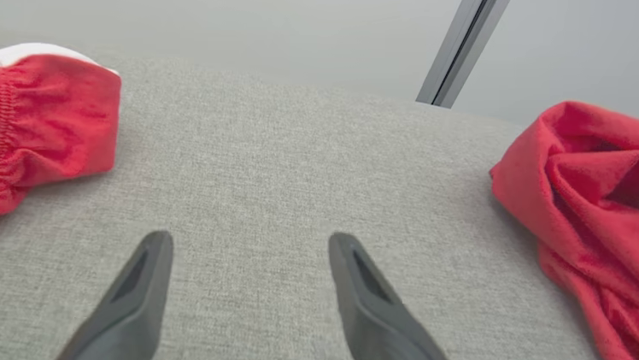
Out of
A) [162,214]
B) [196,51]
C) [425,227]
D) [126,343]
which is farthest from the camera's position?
[196,51]

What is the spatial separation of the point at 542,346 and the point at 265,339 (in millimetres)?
122

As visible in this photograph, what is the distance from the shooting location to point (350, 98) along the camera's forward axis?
363 millimetres

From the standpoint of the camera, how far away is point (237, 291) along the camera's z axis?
0.542 ft

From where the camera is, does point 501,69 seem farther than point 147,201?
Yes

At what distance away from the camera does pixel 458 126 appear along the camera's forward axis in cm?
36.2

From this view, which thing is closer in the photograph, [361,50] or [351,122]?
[351,122]

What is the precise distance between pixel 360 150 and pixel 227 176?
0.099 meters

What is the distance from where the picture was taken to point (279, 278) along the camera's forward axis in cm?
17.6

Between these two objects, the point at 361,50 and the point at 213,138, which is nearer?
the point at 213,138

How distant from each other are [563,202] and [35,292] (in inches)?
9.34

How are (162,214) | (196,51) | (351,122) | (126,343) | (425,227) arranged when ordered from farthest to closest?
(196,51) > (351,122) > (425,227) > (162,214) > (126,343)

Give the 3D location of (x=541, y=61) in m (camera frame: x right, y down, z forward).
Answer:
(0.347, -0.184, 0.722)

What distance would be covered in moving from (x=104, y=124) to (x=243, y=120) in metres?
0.108

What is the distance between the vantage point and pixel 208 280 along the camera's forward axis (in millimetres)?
165

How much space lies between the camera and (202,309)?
15.4cm

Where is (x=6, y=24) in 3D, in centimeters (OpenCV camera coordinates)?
(-49.6, -25.1, 62.1)

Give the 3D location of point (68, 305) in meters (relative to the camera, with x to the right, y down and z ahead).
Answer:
(-0.091, 0.046, 0.139)

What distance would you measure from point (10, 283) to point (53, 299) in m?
0.018

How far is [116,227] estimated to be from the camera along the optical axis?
174mm

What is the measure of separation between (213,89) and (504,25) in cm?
54.1

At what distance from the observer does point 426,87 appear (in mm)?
737

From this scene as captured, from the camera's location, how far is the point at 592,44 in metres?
0.709
